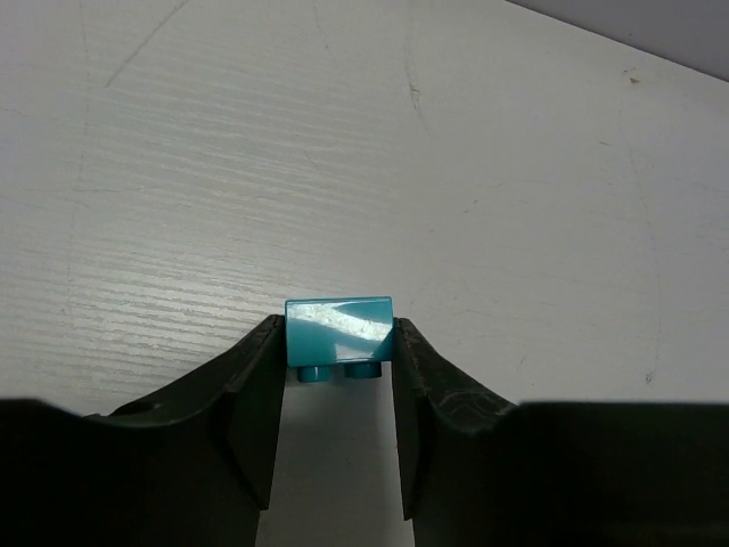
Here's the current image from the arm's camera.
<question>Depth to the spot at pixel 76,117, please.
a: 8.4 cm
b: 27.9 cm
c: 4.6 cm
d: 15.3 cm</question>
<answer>d</answer>
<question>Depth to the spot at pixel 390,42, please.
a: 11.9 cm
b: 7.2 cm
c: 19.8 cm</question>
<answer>c</answer>
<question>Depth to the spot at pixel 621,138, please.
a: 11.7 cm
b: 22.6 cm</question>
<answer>b</answer>
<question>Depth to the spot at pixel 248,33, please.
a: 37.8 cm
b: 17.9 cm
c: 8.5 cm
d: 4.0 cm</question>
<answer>b</answer>
